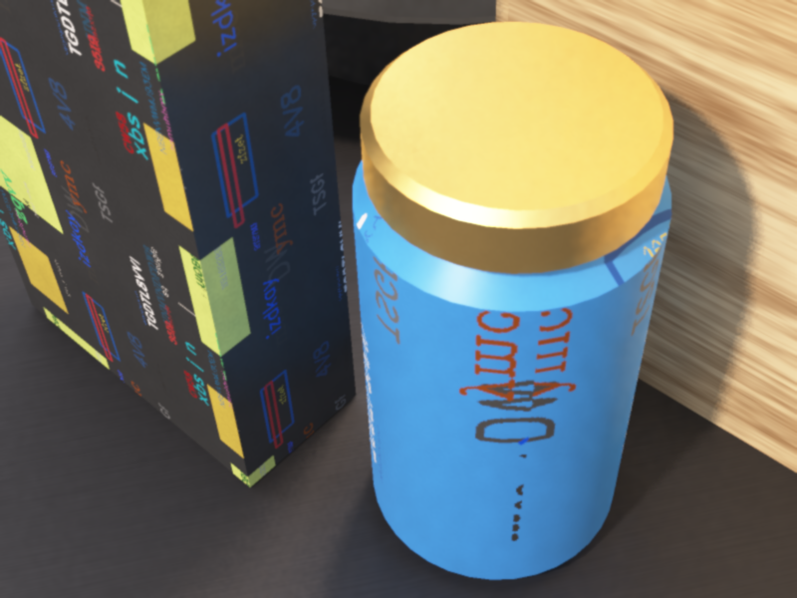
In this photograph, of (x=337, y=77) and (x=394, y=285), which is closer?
(x=394, y=285)

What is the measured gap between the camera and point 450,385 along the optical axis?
223 millimetres

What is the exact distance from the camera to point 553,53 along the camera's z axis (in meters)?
0.218

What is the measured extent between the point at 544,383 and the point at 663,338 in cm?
9.4

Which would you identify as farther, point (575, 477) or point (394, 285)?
point (575, 477)

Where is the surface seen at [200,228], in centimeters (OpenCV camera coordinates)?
(-3.9, -1.4, 23.2)

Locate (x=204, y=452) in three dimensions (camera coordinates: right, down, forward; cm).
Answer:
(-5.1, 4.0, 30.8)

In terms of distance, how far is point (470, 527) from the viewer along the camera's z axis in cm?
25.9

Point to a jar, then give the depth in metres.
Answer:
(506, 287), 0.203 metres

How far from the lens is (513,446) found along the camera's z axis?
9.21 inches

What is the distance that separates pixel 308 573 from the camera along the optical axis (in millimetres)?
284

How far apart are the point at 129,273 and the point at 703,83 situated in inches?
5.25

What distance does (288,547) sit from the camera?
0.948 ft

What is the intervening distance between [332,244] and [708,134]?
87mm

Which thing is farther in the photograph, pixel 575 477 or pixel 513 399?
pixel 575 477

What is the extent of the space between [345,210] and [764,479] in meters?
0.148

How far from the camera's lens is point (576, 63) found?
216 millimetres

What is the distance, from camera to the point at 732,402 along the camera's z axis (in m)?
0.300
